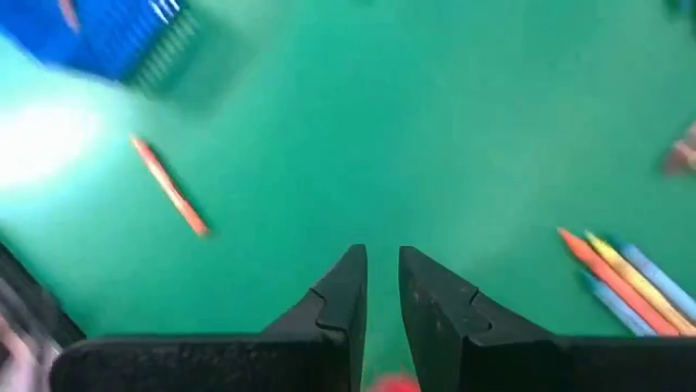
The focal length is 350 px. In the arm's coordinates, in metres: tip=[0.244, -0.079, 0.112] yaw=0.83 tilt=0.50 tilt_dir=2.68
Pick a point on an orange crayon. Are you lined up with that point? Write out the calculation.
Orange crayon: pixel (156, 168)
Spot straight below the gripper: (395, 252)
Gap right in the image ≈ -0.176 m
Gap up in the image ≈ 0.061 m
Image right, in the arm's axes = (cos(yaw), sin(yaw)) = (cos(0.83), sin(0.83)) = (0.675, 0.738)
Image up, in the arm's axes = (-sin(yaw), cos(yaw)) = (-0.738, 0.675)
Move = gap right × image right + gap up × image up = -0.176 × (0.675, 0.738) + 0.061 × (-0.738, 0.675) = (-0.164, -0.089) m
Goal = tip + move = (0.244, -0.079) + (-0.164, -0.089) = (0.080, -0.168) m
Distance to move = √((-0.164)² + (-0.089)²) = 0.187 m
Lined up (within 0.02 m)? 0.187 ≥ 0.02, so no
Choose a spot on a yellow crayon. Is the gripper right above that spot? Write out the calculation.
Yellow crayon: pixel (610, 255)
Spot straight below the gripper: (395, 252)
Gap right in the image ≈ 0.122 m
Gap up in the image ≈ -0.001 m
Image right, in the arm's axes = (cos(yaw), sin(yaw)) = (cos(0.83), sin(0.83)) = (0.675, 0.738)
Image up, in the arm's axes = (-sin(yaw), cos(yaw)) = (-0.738, 0.675)
Move = gap right × image right + gap up × image up = 0.122 × (0.675, 0.738) + (-0.001) × (-0.738, 0.675) = (0.083, 0.089) m
Goal = tip + move = (0.244, -0.079) + (0.083, 0.089) = (0.327, 0.010) m
Distance to move = √(0.083² + 0.089²) = 0.122 m
Lined up (within 0.02 m)? 0.122 ≥ 0.02, so no
